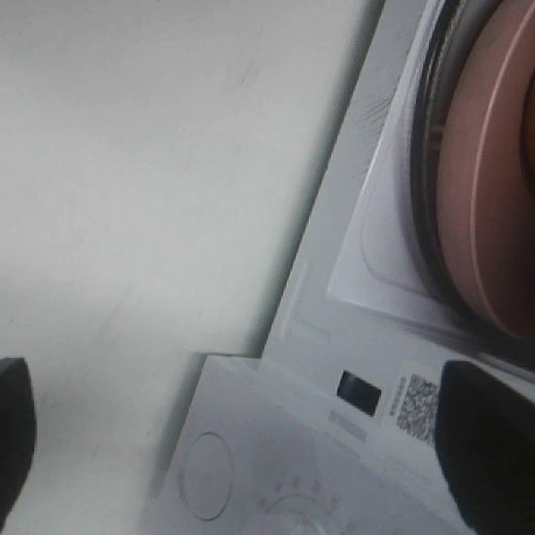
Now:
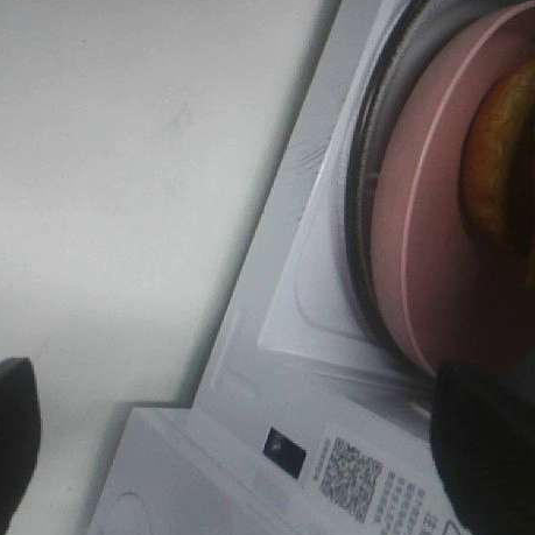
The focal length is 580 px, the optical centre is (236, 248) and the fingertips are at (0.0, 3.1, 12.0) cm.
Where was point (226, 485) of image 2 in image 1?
[305, 422]
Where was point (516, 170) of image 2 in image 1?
out of view
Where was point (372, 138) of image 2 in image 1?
[437, 88]
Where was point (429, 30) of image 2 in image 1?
out of view
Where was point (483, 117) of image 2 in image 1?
out of view
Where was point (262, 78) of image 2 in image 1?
[325, 33]
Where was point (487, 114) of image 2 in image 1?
out of view
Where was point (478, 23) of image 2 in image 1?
out of view
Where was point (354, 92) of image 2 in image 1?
[419, 43]
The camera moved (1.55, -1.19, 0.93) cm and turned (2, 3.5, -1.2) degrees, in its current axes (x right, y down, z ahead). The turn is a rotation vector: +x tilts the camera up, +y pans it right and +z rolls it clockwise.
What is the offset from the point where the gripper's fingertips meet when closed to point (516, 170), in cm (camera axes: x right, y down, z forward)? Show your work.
Match in image 1: out of view, so can't triangulate
Estimated depth ≈ 31.4 cm
Right of the camera ≈ 15.0 cm
Down from the camera ≈ -4.1 cm
Offset = (right, down, depth) - fingertips = (15.0, -4.1, 31.4) - (0.0, 3.1, 12.0) = (15.0, -7.2, 19.4) cm
Would the fingertips close on that exact spot? no
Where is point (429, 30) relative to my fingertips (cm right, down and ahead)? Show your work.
Match in image 1: out of view, so can't triangulate
Estimated depth ≈ 28.7 cm
Right of the camera ≈ 9.4 cm
Down from the camera ≈ -10.6 cm
Offset = (right, down, depth) - fingertips = (9.4, -10.6, 28.7) - (0.0, 3.1, 12.0) = (9.4, -13.7, 16.7) cm
Would the fingertips close on that exact spot? no
